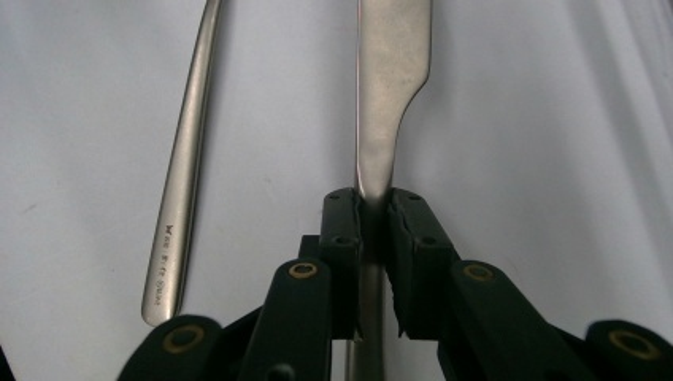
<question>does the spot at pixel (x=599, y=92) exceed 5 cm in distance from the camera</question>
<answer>Yes.</answer>
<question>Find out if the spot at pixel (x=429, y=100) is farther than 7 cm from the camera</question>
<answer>Yes.</answer>
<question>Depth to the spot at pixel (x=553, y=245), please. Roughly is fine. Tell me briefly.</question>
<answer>Approximately 12 cm.</answer>
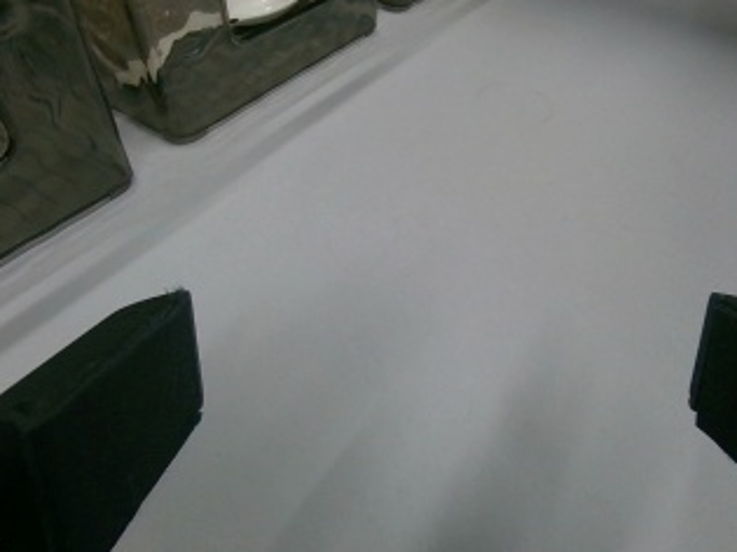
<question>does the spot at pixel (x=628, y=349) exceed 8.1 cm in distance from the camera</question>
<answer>Yes.</answer>
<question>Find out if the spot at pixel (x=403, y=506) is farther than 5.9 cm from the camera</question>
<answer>Yes.</answer>
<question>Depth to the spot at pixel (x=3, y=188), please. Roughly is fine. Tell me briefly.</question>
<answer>Approximately 16 cm.</answer>
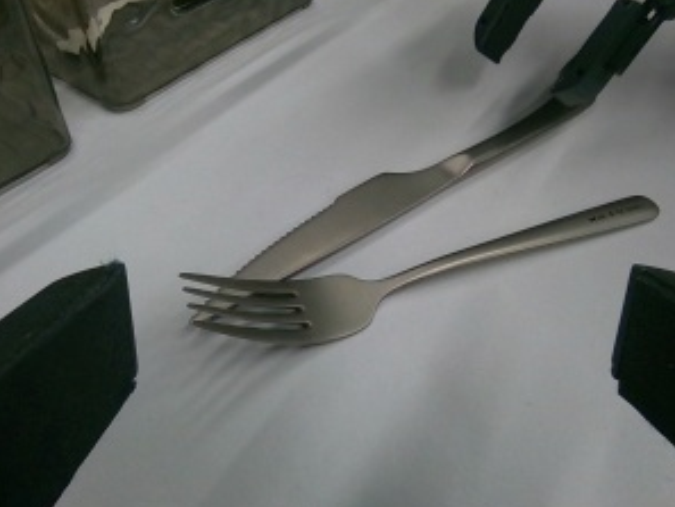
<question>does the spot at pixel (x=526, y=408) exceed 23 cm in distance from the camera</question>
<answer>No.</answer>
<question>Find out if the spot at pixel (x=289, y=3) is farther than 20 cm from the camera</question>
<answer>Yes.</answer>
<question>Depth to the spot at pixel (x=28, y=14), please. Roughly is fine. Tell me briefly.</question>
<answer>Approximately 15 cm.</answer>
